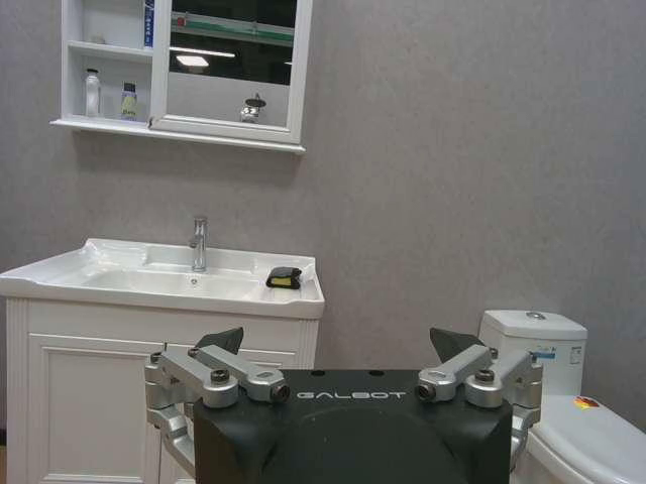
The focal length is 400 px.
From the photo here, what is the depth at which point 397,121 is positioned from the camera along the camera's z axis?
4.570 ft

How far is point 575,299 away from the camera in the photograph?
153.9cm

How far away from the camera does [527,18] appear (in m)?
1.369

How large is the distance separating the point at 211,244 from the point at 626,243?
157.8 centimetres

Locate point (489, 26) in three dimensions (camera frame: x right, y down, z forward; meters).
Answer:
(0.596, -0.762, 1.365)

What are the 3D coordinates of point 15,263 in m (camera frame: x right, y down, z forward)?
(-1.048, 0.066, 1.356)

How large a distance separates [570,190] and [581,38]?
0.533m

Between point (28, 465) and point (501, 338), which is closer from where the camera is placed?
point (28, 465)

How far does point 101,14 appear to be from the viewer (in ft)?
4.162

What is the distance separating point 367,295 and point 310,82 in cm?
79.3

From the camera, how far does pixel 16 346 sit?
3.135ft

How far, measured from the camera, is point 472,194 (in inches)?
57.03

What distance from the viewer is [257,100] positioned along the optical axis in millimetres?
1282

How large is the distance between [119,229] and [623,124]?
1865 mm

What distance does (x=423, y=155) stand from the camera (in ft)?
4.648

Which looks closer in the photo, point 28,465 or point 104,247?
point 28,465

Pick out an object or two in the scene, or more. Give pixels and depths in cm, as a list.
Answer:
- towel (284, 276): 122.3 cm
